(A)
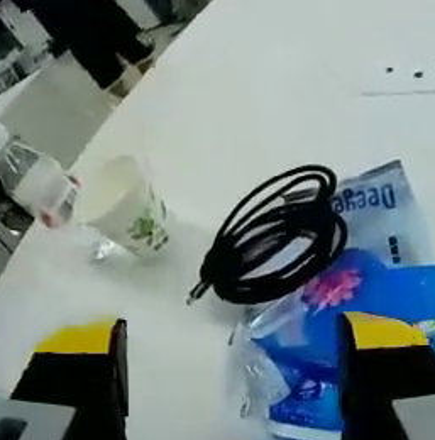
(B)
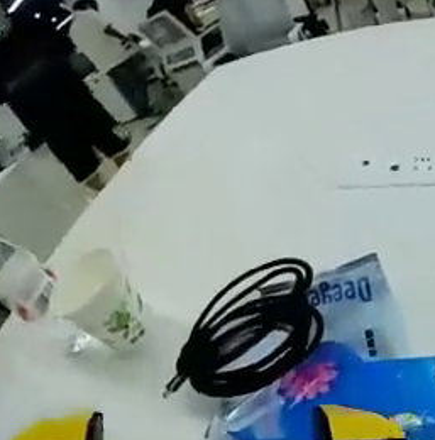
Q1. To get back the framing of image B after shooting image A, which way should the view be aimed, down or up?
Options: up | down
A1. up

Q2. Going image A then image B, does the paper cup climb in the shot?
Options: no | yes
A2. no

